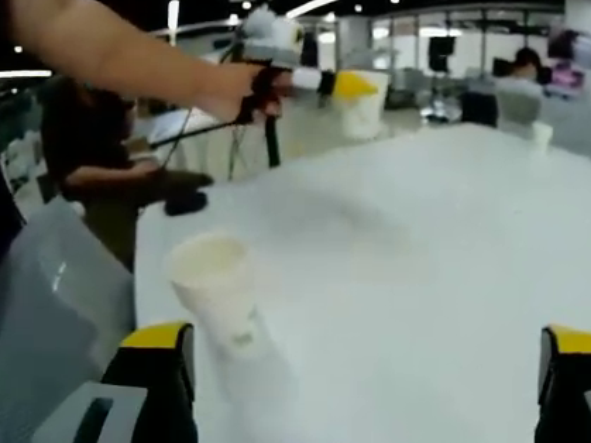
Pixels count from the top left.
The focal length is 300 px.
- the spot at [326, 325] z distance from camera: 12.1 inches
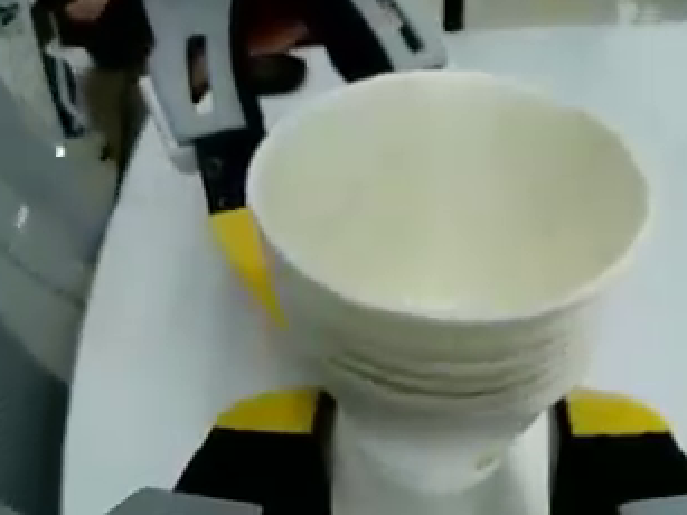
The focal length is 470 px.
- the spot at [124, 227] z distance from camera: 12.5 inches
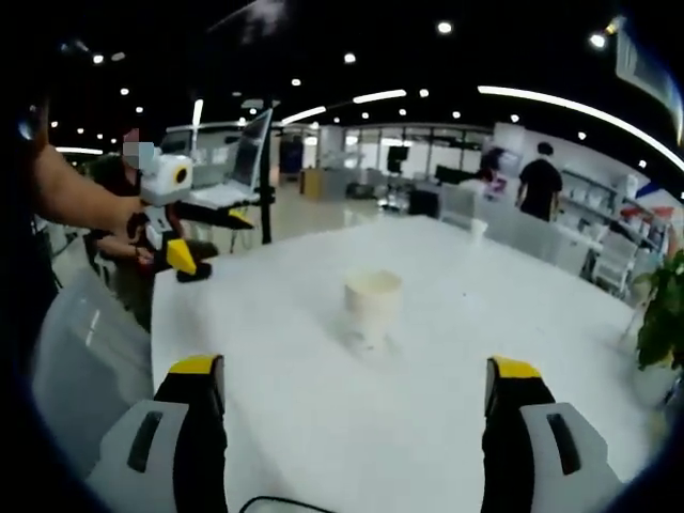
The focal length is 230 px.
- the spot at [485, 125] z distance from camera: 156.6 inches
